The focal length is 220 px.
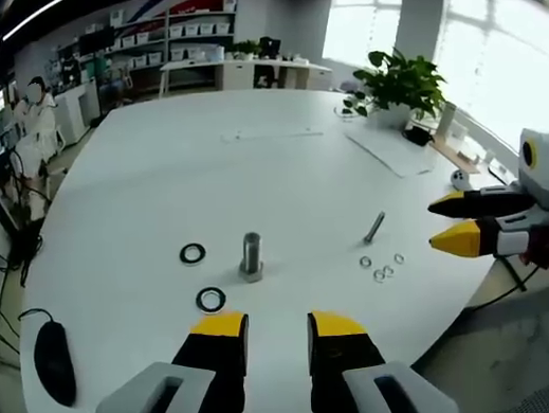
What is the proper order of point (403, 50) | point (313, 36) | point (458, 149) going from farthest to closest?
point (313, 36) > point (403, 50) > point (458, 149)

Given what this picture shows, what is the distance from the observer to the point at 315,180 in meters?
0.441

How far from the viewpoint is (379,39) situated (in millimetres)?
2322

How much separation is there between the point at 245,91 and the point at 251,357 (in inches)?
42.05

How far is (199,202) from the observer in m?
0.362

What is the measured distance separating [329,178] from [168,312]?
38.0cm

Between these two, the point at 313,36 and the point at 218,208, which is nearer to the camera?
the point at 218,208

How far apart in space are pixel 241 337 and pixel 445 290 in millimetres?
350

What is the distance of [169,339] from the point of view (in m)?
0.194

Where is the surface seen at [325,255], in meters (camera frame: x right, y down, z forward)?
(0.071, 0.069, 0.304)

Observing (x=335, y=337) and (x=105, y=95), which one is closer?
(x=335, y=337)

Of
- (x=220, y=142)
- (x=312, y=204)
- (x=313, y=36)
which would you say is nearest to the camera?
(x=312, y=204)

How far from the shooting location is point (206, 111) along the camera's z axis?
72.0 cm

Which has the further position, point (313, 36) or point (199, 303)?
point (313, 36)

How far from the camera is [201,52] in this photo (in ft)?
8.414

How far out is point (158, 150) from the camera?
19.20 inches

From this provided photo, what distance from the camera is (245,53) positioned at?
2.699m

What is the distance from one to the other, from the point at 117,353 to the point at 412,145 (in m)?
0.971

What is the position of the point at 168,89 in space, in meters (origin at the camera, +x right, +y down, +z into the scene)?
(-2.301, -2.577, 4.036)

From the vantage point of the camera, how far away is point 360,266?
11.56 inches

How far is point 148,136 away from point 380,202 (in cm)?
62.4

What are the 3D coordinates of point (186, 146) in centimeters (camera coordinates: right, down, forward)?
(-21.5, -14.8, 50.9)

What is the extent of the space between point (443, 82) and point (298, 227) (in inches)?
34.23
